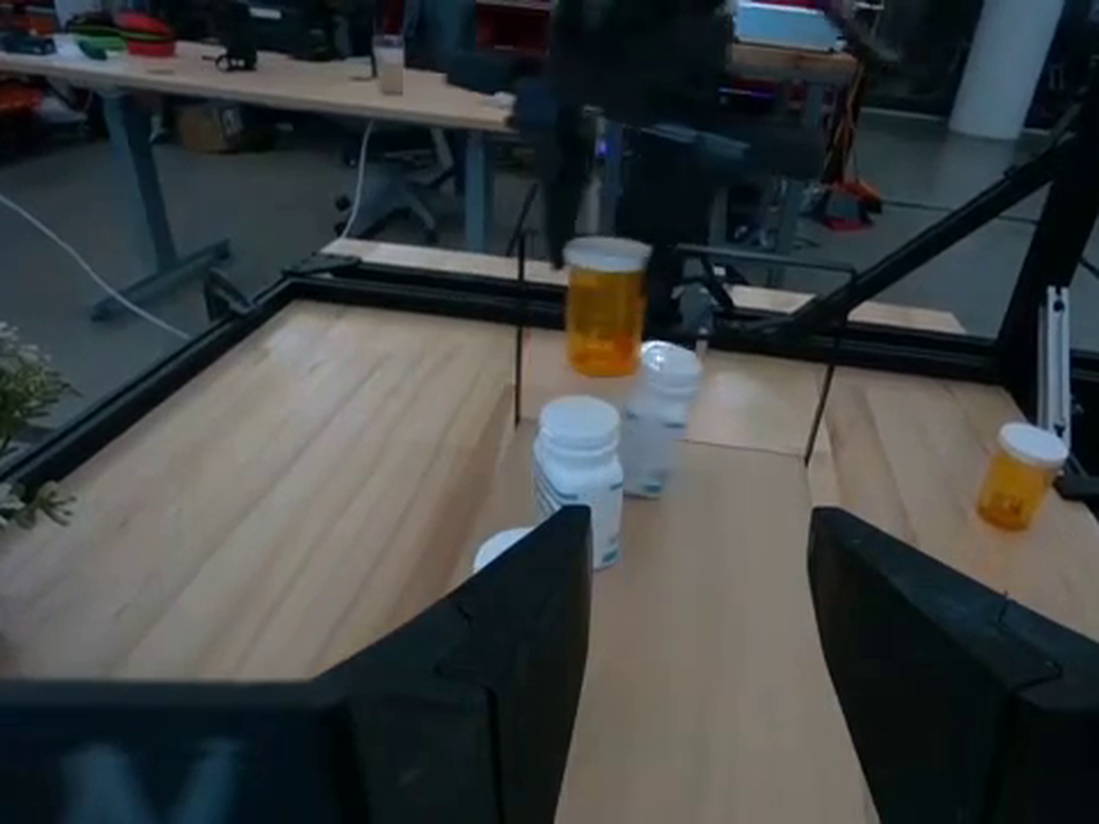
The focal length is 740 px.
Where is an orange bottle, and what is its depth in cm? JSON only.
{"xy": [603, 259], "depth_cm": 37.5}
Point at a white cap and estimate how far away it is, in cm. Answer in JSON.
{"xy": [1040, 449], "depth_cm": 51.0}
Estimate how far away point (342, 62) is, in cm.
257.6
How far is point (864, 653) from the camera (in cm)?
8.6
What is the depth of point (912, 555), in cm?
8.8
